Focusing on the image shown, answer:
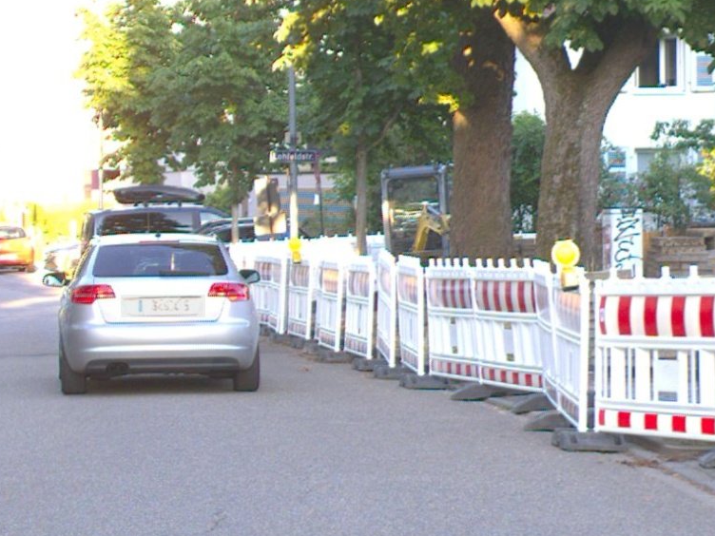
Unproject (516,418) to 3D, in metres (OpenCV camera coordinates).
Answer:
(1.15, 1.08, 23.50)

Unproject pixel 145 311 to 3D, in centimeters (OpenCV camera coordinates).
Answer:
(-179, 36, 2769)

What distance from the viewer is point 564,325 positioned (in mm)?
25663

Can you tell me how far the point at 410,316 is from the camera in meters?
33.5

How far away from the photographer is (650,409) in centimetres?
2088

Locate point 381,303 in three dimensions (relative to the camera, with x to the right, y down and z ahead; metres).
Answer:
(0.26, 0.38, 35.70)

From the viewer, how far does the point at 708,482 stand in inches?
699

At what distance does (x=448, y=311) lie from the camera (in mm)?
29859

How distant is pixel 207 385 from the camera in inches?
1093

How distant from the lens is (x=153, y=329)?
2763 cm

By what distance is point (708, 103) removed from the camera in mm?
73153

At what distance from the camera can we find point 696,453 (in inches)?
775

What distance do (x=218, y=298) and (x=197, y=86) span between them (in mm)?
46497
